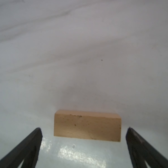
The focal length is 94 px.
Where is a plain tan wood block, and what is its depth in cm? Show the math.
Pixel: (87, 125)
Endpoints: (53, 122), (121, 128)
Size in pixels = sqrt((121 - 53)^2 + (128 - 122)^2) = 68 px
Real size: about 7.2 cm
Distance = focal length * real size / size in pixels = 94 * 7.2 / 68 = 10.0 cm
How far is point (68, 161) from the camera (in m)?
0.122
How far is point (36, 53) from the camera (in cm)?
12.4
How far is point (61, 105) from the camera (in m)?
0.122
